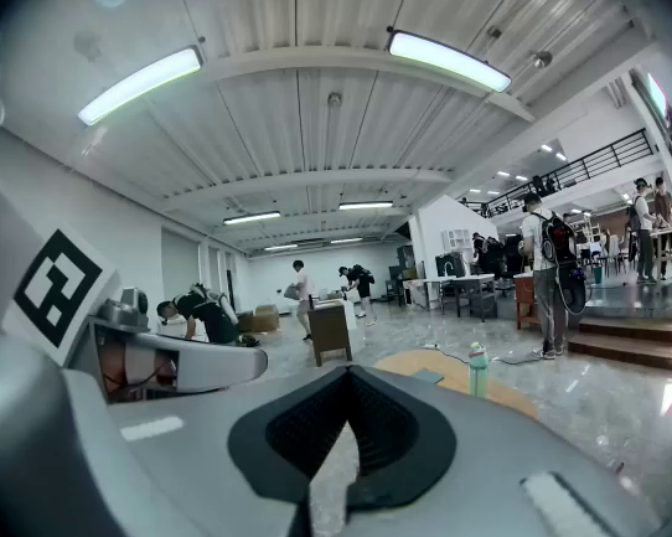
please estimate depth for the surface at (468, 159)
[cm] Roughly 249.7 cm.
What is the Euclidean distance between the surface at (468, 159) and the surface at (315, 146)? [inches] I'd say 99.9 in.
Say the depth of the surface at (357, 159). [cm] The depth is 259.1 cm.
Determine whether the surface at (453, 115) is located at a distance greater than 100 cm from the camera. yes
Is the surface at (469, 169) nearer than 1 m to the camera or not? no
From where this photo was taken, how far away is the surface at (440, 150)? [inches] That's 93.8 in.
